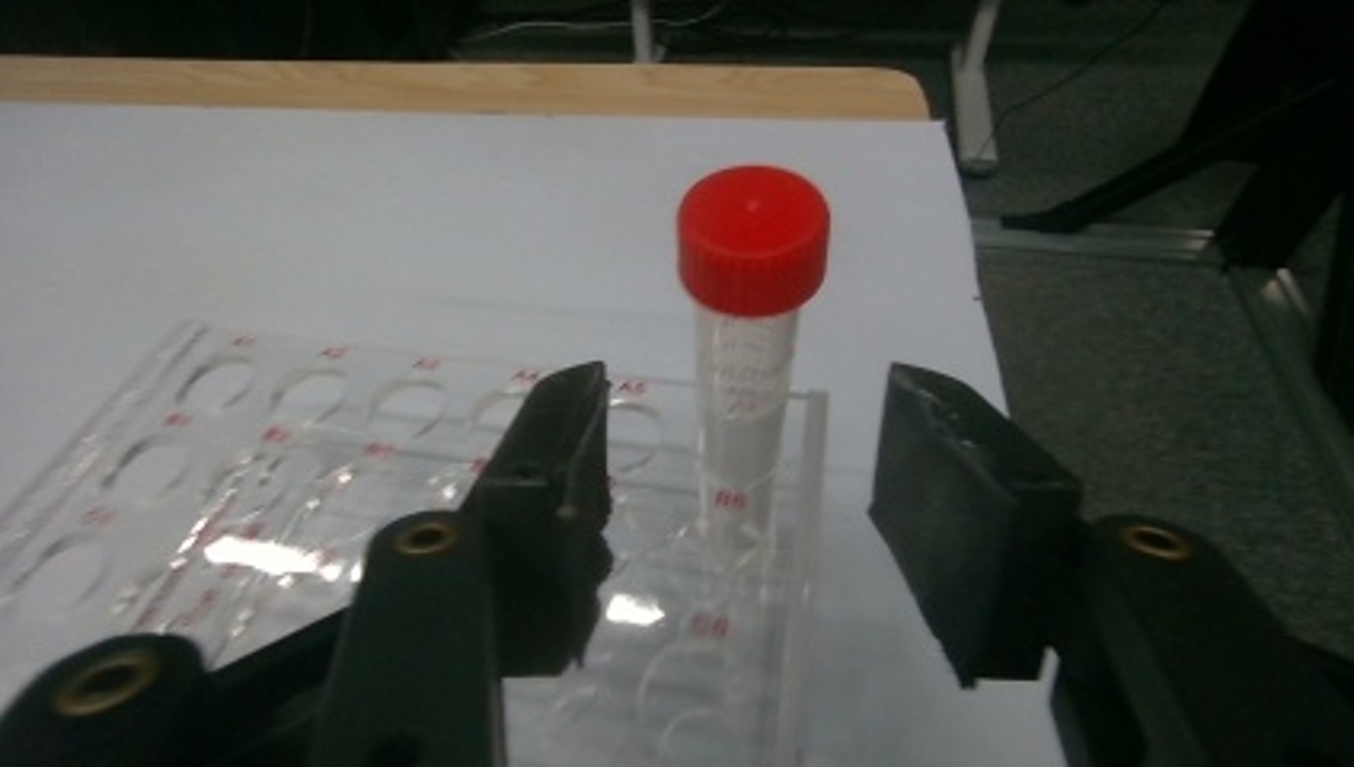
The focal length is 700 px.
the red cap breadth - 2 cm
camera depth of the red cap - 9 cm
